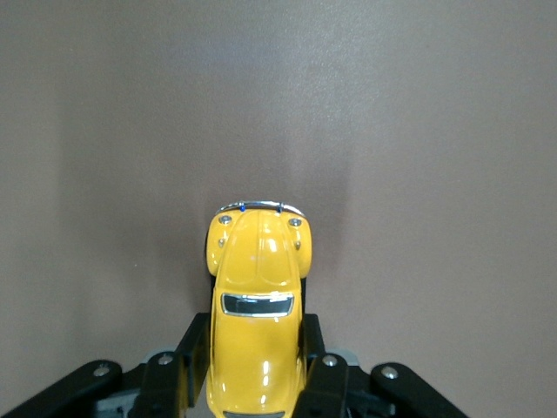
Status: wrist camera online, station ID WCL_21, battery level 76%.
- Which is closer to where the photo was taken from, the surface at (322, 320) or the car located at (258, 305)? Reply in plain English.
- The car located at (258, 305), it seems.
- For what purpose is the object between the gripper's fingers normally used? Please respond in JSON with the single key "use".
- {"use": "play or display"}
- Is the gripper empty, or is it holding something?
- The gripper is holding an object between its fingers.
- Work out how far the surface at (118, 207) is from the camera's viewpoint. Answer in centimetres. Reply in plain English.
- Its depth is about 15.6 centimeters.
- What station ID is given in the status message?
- The station ID given in the status message is WCL_21.
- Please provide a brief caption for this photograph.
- Toy car held by a gripper
